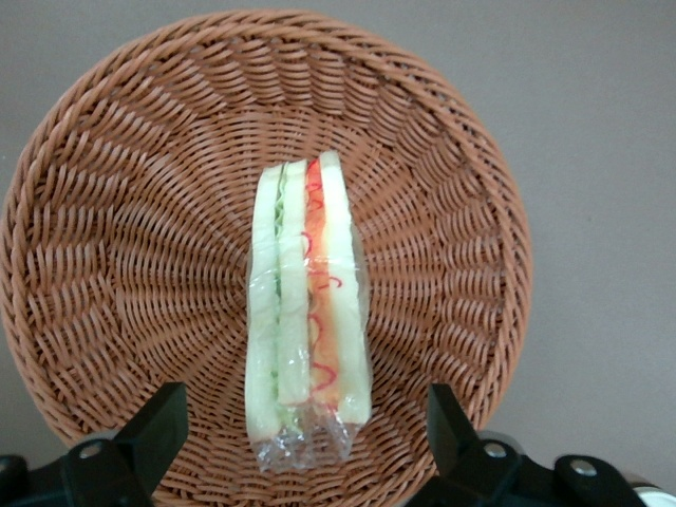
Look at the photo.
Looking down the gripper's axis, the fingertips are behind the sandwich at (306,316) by 0.016 m.
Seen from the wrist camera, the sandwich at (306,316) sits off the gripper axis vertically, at 0.026 m up.
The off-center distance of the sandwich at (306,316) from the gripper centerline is 0.002 m left.
